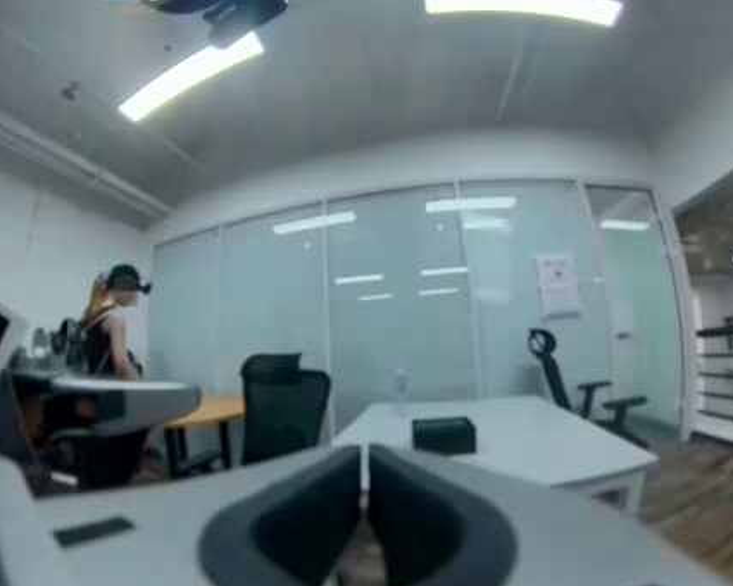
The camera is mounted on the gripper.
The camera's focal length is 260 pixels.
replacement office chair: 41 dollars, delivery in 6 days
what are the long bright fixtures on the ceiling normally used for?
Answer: lighting up the room
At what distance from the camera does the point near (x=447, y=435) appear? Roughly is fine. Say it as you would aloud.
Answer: Seventy-one centimetres.
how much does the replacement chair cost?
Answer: 41 dollars
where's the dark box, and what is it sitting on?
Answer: the dark box is sitting on the white table.
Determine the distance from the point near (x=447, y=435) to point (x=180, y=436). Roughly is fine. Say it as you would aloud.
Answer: Two hundred three centimetres.
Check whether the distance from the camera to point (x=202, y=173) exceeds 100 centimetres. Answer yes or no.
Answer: Yes.
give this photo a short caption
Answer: gripper's view of a glass-walled office
